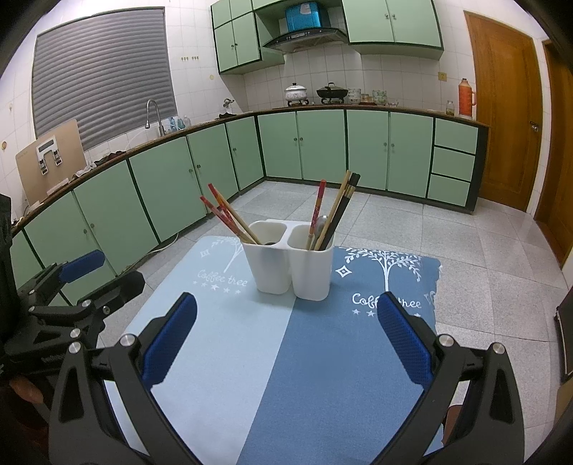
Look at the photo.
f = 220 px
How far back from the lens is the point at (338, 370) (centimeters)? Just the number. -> 27.1
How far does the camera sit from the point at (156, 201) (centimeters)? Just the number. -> 136.8
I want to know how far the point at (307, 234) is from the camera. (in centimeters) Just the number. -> 38.0
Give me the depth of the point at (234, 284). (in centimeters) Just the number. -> 44.4
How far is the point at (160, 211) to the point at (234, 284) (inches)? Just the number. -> 51.3
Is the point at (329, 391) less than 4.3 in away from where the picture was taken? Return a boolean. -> False
